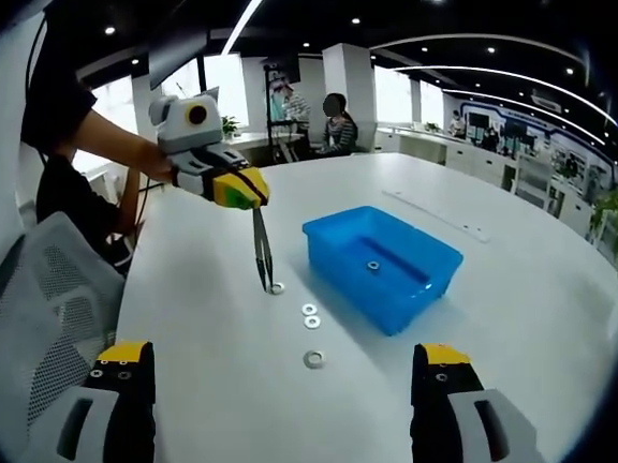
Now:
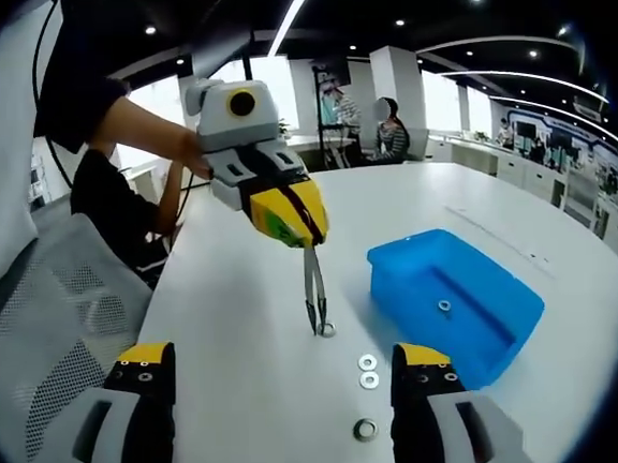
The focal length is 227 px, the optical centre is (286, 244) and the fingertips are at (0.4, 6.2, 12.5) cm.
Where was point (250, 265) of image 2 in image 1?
[206, 251]
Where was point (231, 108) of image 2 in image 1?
[188, 119]
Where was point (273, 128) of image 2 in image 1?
[219, 133]
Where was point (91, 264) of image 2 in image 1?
[73, 258]
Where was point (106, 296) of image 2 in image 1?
[87, 288]
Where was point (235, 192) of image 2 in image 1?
[198, 180]
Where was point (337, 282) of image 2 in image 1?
[282, 254]
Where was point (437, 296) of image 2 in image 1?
[366, 258]
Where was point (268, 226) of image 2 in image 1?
[227, 199]
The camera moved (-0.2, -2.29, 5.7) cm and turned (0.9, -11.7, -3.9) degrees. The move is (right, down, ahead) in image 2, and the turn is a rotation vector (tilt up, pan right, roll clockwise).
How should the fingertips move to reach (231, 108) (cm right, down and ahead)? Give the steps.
In image 1: (188, 119)
Lens distortion: too large to triangulate
Depth by eye ≈ 16.8 cm
Right of the camera ≈ -4.8 cm
Down from the camera ≈ -11.8 cm
From the fingertips = (right, down, depth) - fingertips = (-4.8, -11.8, 16.8) - (0.4, 6.2, 12.5) = (-5.2, -18.0, 4.3) cm
Would closing now pinch that exact spot? no
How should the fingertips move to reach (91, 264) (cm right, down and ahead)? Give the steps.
In image 1: (73, 258)
Lens distortion: too large to triangulate
Depth by eye ≈ 21.1 cm
Right of the camera ≈ -25.0 cm
Down from the camera ≈ 2.5 cm
From the fingertips = (right, down, depth) - fingertips = (-25.0, 2.5, 21.1) - (0.4, 6.2, 12.5) = (-25.4, -3.7, 8.6) cm
Would closing now pinch that exact spot? no
